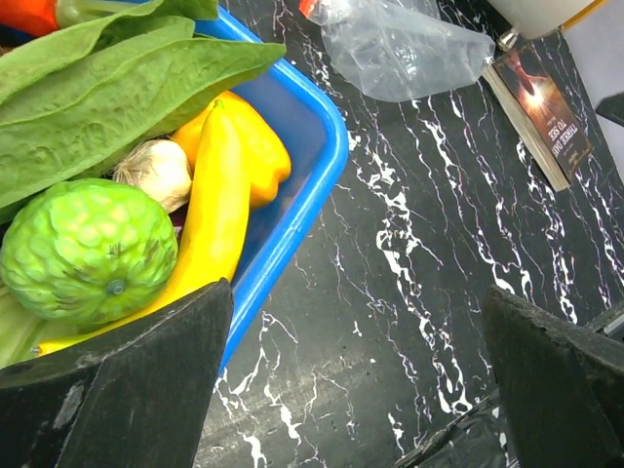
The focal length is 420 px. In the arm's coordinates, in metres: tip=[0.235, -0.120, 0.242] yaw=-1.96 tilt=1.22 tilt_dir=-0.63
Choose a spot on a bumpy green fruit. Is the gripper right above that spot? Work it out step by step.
Bumpy green fruit: pixel (90, 246)
Spot straight below the gripper: (256, 314)
Gap right in the image ≈ -0.084 m
Gap up in the image ≈ 0.023 m
Image right, in the arm's axes = (cos(yaw), sin(yaw)) = (cos(-1.96), sin(-1.96)) = (-0.379, -0.925)
Image up, in the arm's axes = (-sin(yaw), cos(yaw)) = (0.925, -0.379)
Move = gap right * image right + gap up * image up = -0.084 * (-0.379, -0.925) + 0.023 * (0.925, -0.379) = (0.053, 0.069) m
New position = tip + move = (0.235, -0.120) + (0.053, 0.069) = (0.288, -0.051) m
Distance to move = sqrt(0.053^2 + 0.069^2) = 0.087 m
Lined up (within 0.02 m)? 0.087 >= 0.02, so no
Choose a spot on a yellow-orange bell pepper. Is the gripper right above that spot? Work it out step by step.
Yellow-orange bell pepper: pixel (265, 151)
Spot straight below the gripper: (256, 314)
Gap right in the image ≈ 0.009 m
Gap up in the image ≈ 0.115 m
Image right, in the arm's axes = (cos(yaw), sin(yaw)) = (cos(-1.96), sin(-1.96)) = (-0.379, -0.925)
Image up, in the arm's axes = (-sin(yaw), cos(yaw)) = (0.925, -0.379)
Move = gap right * image right + gap up * image up = 0.009 * (-0.379, -0.925) + 0.115 * (0.925, -0.379) = (0.103, -0.052) m
New position = tip + move = (0.235, -0.120) + (0.103, -0.052) = (0.338, -0.172) m
Distance to move = sqrt(0.103^2 + (-0.052)^2) = 0.115 m
Lined up (within 0.02 m)? 0.115 >= 0.02, so no
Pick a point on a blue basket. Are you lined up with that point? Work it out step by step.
Blue basket: pixel (291, 102)
Spot straight below the gripper: (256, 314)
Gap right in the image ≈ 0.019 m
Gap up in the image ≈ 0.148 m
Image right, in the arm's axes = (cos(yaw), sin(yaw)) = (cos(-1.96), sin(-1.96)) = (-0.379, -0.925)
Image up, in the arm's axes = (-sin(yaw), cos(yaw)) = (0.925, -0.379)
Move = gap right * image right + gap up * image up = 0.019 * (-0.379, -0.925) + 0.148 * (0.925, -0.379) = (0.130, -0.074) m
New position = tip + move = (0.235, -0.120) + (0.130, -0.074) = (0.365, -0.194) m
Distance to move = sqrt(0.130^2 + (-0.074)^2) = 0.150 m
Lined up (within 0.02 m)? 0.150 >= 0.02, so no
